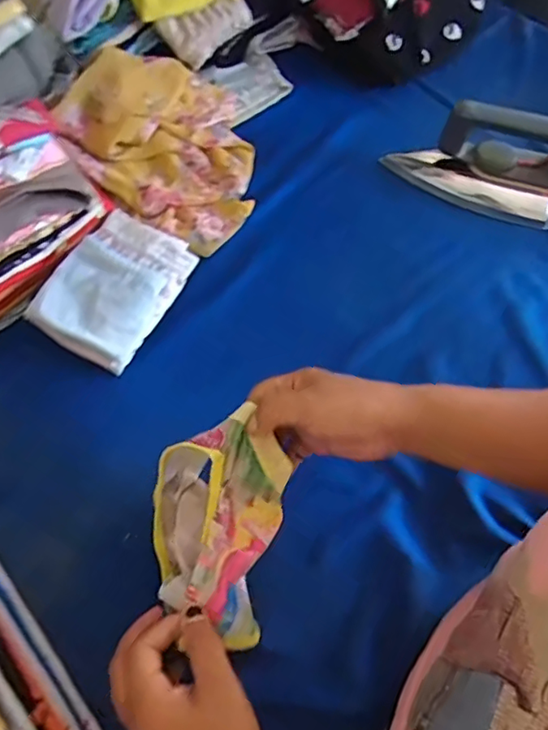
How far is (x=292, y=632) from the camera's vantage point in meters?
0.421

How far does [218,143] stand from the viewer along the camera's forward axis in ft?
2.188

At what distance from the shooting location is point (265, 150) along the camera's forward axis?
0.675m

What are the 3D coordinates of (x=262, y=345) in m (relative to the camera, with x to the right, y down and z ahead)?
(-0.013, -0.022, 0.627)

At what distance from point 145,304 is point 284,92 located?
0.375 m

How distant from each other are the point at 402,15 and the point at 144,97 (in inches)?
13.71

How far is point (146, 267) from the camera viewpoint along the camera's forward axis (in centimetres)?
55.6

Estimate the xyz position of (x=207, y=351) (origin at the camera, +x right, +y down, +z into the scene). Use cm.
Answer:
(-7.4, -1.5, 61.0)

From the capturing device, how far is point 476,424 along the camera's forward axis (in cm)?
37.7

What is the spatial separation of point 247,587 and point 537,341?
0.371 meters

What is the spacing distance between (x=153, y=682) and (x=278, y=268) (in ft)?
1.430

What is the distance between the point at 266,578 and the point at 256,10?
0.701 m

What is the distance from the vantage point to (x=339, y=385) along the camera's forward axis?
394 mm

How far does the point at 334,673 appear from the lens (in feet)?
1.341

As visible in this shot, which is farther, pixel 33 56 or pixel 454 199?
pixel 454 199

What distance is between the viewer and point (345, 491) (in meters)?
0.479

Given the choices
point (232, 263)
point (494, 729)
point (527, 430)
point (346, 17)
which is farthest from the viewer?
point (346, 17)

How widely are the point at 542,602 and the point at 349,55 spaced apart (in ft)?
2.372

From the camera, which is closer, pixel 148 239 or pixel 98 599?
pixel 98 599

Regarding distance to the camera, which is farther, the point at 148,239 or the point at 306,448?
the point at 148,239

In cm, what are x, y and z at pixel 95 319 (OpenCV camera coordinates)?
(-17.3, -4.4, 53.4)

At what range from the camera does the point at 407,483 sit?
18.92 inches

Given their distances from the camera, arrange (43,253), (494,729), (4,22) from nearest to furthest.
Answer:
(494,729) < (4,22) < (43,253)
